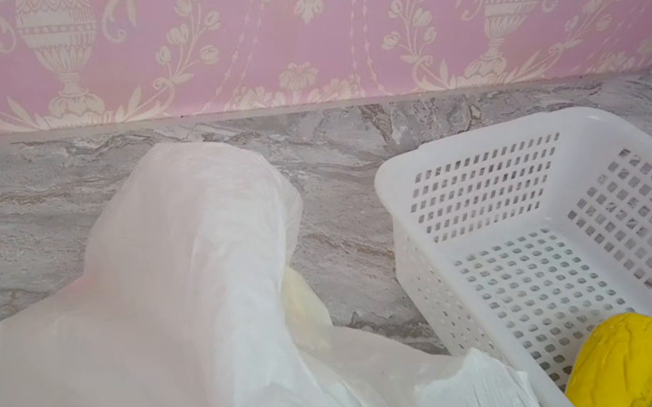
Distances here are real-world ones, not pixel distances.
- the point at [589, 229] to the point at [531, 198] straight line: 2.2 inches
- the point at [497, 213] vs the point at [413, 281] depth delta: 3.7 inches
- camera range to the point at [598, 160]: 19.6 inches
- sensor-to-point at [531, 198] distance: 20.4 inches
- true distance the point at [250, 6] to the point at [497, 213]: 13.2 inches
- the point at [413, 281]–the point at [475, 54] distance: 16.0 inches
